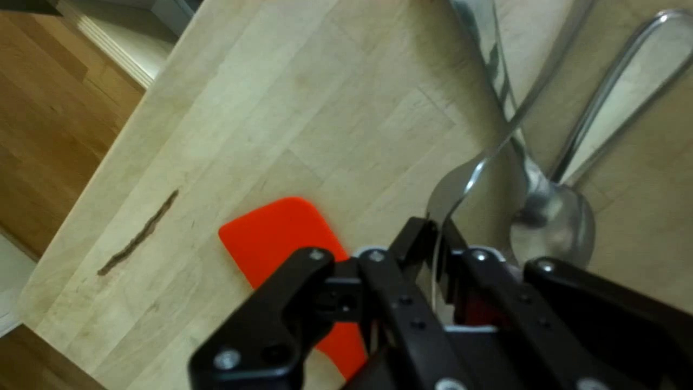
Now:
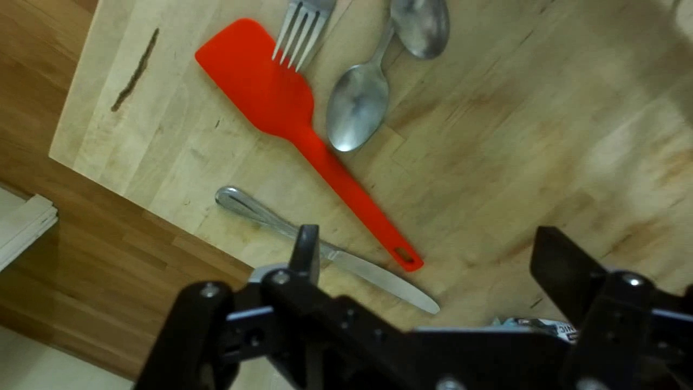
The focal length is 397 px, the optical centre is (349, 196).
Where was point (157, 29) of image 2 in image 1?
[176, 191]
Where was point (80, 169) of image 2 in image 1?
[44, 333]
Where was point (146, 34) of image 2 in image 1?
[161, 194]
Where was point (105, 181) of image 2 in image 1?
[71, 353]
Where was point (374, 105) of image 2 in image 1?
hidden
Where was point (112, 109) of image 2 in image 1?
[99, 273]
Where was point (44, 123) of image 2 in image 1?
hidden
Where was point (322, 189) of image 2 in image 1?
out of view
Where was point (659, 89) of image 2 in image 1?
out of view
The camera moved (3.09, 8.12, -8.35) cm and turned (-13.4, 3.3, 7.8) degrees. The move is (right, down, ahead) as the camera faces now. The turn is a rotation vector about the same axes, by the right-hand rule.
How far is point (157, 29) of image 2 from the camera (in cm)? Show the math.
Same point in image 1: (176, 191)
Lens distortion: small
With the camera's turn undone = (176, 191) rotated by (13.4, -3.3, -7.8) degrees = (138, 122)
Shift in y = 122 - 29 = 93 px
Pixels from centre = 122 - 196 = -74 px
Depth = (focal length * move down - pixels from centre * move ahead) / shift = (397 * 8.12 - (-74) * (-8.35)) / 93 = (3223.64 - 617.9) / 93 = 2605.74 / 93 = 28.0 cm
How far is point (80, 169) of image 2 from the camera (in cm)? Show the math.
Same point in image 1: (44, 333)
Lens distortion: small
With the camera's turn undone = (44, 333) rotated by (13.4, -3.3, -7.8) degrees = (42, 279)
Shift in y = 279 - 169 = 110 px
Pixels from centre = 279 - 196 = 83 px
Depth = (focal length * move down - pixels from centre * move ahead) / shift = (397 * 8.12 - 83 * (-8.35)) / 110 = (3223.64 - (-693.05)) / 110 = 3916.69 / 110 = 35.6 cm
